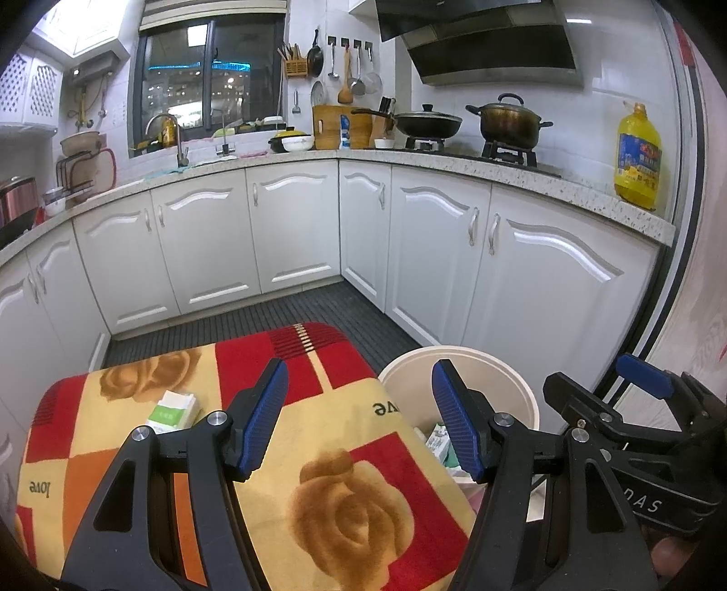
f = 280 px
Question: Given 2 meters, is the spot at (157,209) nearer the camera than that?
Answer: yes

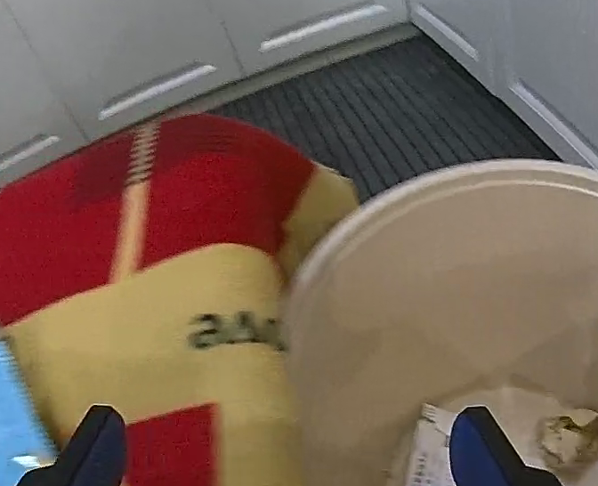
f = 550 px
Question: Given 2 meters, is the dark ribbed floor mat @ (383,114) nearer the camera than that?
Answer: yes

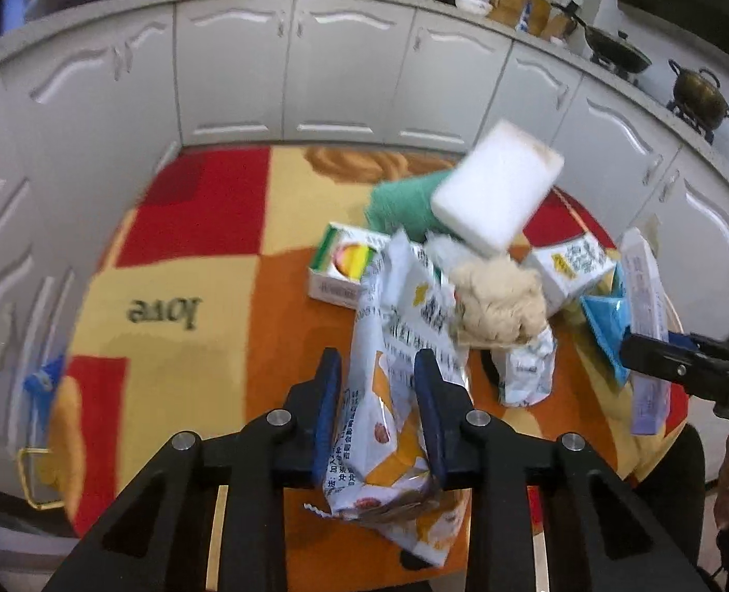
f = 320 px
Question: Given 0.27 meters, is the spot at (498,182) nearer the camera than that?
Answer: yes

